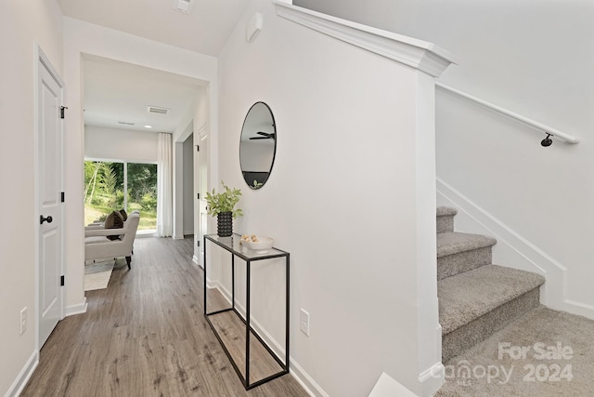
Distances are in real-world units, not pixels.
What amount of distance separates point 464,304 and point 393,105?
37.9 inches

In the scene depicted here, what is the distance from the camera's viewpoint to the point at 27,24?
5.56 feet

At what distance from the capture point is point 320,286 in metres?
1.43

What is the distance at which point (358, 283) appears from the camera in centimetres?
120

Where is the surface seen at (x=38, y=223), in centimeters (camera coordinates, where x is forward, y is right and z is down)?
(183, -185, 18)

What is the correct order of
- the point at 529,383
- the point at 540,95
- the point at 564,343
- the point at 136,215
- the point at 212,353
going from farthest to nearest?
the point at 136,215 > the point at 212,353 > the point at 540,95 > the point at 564,343 > the point at 529,383

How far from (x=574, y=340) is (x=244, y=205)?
2265 millimetres

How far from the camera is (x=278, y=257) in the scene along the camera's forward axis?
172cm

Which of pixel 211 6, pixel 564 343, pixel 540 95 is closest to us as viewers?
pixel 564 343

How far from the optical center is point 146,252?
208 inches

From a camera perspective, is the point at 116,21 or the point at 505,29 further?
the point at 116,21

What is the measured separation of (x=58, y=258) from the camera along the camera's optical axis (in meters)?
2.38

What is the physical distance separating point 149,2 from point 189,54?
2.66ft

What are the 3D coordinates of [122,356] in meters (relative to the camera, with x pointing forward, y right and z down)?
(1.85, -1.26, 1.14)

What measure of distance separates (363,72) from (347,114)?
0.19m

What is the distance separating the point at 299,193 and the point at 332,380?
3.42 ft

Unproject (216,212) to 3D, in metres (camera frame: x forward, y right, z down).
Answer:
(2.33, -0.73, 0.13)

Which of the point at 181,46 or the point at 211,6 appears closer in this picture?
the point at 211,6

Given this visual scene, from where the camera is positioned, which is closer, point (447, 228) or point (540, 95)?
point (540, 95)

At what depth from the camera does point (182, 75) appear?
123 inches

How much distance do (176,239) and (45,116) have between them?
5.21m

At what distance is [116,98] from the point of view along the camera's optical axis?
181 inches

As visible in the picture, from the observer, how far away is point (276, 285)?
1890 mm
